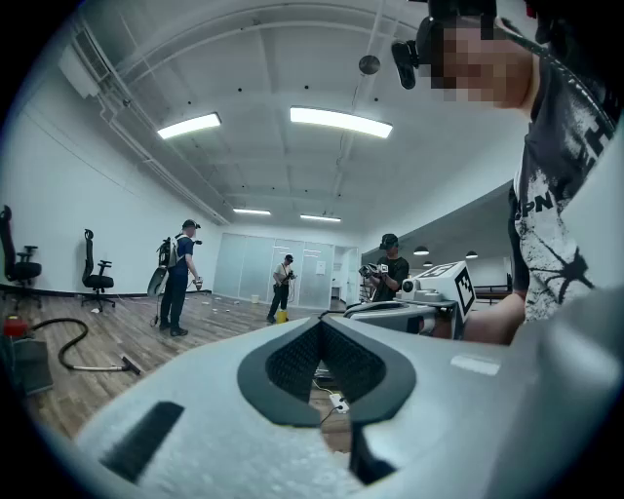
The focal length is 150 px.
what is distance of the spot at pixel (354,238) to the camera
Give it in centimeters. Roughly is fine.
558 cm.
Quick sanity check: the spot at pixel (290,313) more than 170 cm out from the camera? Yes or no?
Yes.
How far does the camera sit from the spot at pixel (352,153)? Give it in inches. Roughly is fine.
114 in.
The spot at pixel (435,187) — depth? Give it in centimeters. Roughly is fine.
201 cm.
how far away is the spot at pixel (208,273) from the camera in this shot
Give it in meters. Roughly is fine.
4.59 m.
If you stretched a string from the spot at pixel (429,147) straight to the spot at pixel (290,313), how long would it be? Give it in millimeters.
5075 mm.
